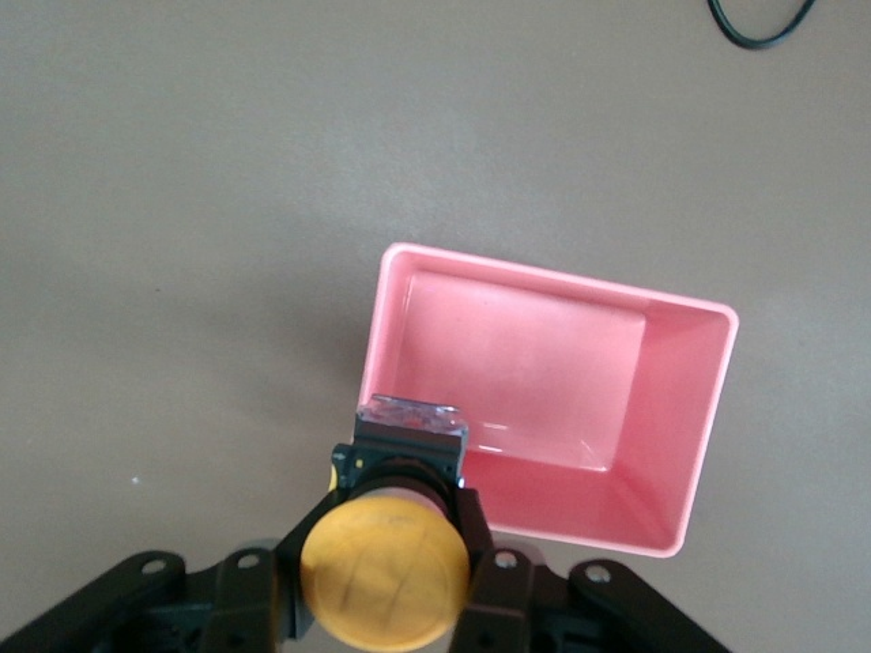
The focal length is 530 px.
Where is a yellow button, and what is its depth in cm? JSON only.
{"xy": [385, 561], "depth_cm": 11.5}
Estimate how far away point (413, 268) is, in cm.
26.5
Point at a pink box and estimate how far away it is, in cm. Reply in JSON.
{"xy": [585, 381], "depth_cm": 28.3}
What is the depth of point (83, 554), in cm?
29.3
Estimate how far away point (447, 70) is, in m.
0.27
